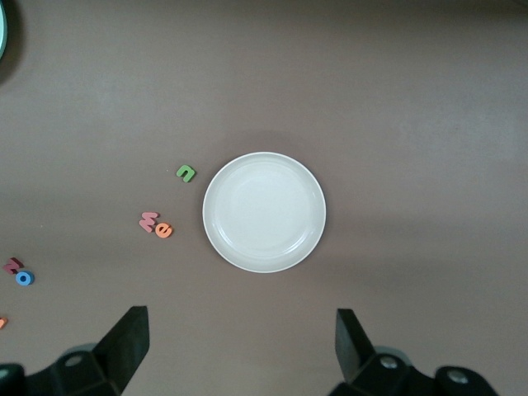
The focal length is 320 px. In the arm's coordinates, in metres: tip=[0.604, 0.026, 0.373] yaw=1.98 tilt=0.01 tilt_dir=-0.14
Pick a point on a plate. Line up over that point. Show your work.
Plate: at (265, 208)
Going straight down, the gripper lands at: (258, 207)
Offset right in the image: about 0.010 m
Offset up in the image: about -0.001 m
Image right, in the arm's axes = (cos(yaw), sin(yaw)) = (cos(1.98), sin(1.98)) = (-0.398, 0.917)
Image up, in the arm's axes = (-sin(yaw), cos(yaw)) = (-0.917, -0.398)
Move = offset right * image right + offset up * image up = 0.010 * (-0.398, 0.917) + (-0.001) * (-0.917, -0.398) = (-0.003, 0.010) m
Goal = tip + move = (0.604, 0.026) + (-0.003, 0.010) = (0.601, 0.036) m
Length of the move = sqrt((-0.003)^2 + 0.010^2) = 0.010 m
Already lined up (within 0.02 m)? 0.010 < 0.02, so yes
